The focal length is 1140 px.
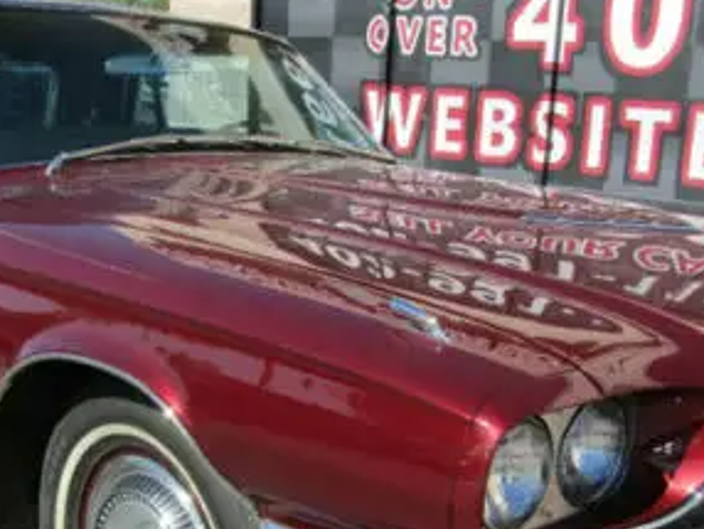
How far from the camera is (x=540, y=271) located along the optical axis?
7.67 ft

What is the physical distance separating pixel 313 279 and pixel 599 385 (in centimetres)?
63

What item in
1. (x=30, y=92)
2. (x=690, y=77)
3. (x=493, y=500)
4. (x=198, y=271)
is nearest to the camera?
(x=493, y=500)

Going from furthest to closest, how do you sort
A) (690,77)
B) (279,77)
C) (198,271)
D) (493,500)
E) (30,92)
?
(690,77), (279,77), (30,92), (198,271), (493,500)

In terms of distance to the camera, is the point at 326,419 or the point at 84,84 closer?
the point at 326,419

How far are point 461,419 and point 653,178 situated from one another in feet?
19.1

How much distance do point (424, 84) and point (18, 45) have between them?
536cm

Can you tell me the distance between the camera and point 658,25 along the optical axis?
23.4 feet

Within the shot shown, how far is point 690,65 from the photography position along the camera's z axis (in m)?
7.00

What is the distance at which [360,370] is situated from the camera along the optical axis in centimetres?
189

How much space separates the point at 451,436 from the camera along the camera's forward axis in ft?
5.75

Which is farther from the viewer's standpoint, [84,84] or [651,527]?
[84,84]

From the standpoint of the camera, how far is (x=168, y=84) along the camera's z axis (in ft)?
11.8

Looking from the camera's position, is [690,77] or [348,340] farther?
[690,77]

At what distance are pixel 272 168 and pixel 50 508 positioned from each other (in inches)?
49.7

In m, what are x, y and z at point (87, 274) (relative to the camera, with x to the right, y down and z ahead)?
(-0.57, 0.02, 2.44)

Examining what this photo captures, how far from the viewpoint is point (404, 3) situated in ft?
27.7

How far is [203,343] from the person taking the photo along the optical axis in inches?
84.8

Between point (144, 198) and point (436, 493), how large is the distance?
141cm

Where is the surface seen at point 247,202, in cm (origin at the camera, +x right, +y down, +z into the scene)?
(-26, -15, 290)

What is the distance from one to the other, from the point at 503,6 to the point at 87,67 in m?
4.98

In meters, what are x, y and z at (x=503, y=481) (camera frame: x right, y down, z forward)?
(0.24, 0.35, 1.81)

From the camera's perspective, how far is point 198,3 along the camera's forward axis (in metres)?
9.84
